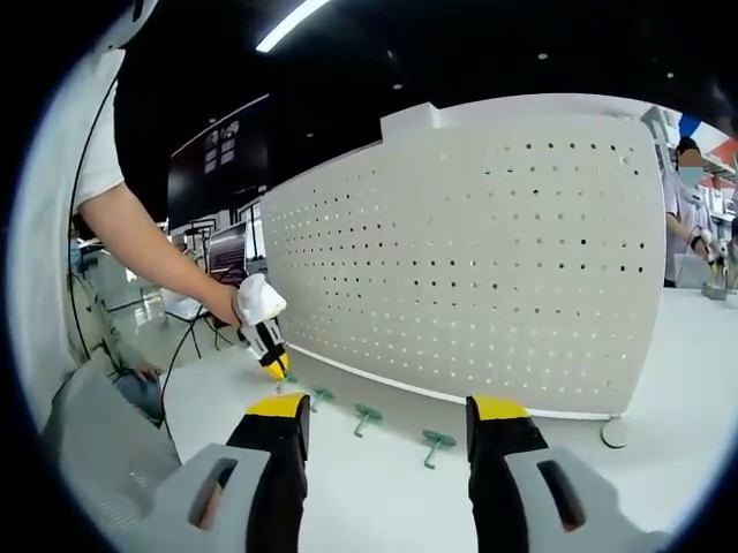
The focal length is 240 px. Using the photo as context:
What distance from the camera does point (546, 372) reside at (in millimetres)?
237

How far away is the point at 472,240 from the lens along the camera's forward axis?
0.26 m

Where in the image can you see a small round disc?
(615, 433)

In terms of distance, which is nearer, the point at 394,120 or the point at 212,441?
the point at 212,441

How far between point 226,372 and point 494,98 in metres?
3.25

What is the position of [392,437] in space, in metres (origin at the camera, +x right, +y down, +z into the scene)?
(0.012, 0.197, 0.268)

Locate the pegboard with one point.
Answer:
(486, 265)

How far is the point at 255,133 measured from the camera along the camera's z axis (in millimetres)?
578

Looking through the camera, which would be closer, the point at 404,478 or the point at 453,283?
the point at 404,478

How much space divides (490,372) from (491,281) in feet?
0.40

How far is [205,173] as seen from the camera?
638 millimetres

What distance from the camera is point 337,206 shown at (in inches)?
14.46

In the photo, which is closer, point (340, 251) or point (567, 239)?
point (567, 239)

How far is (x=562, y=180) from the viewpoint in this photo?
18.5 cm

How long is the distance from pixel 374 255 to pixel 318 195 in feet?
0.49

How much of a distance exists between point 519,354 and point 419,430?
0.523ft

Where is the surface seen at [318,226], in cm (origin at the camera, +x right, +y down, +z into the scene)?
(-11.0, -9.8, 40.1)

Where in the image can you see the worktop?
(680, 370)

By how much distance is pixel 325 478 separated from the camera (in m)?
0.20

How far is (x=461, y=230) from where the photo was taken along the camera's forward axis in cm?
26.6
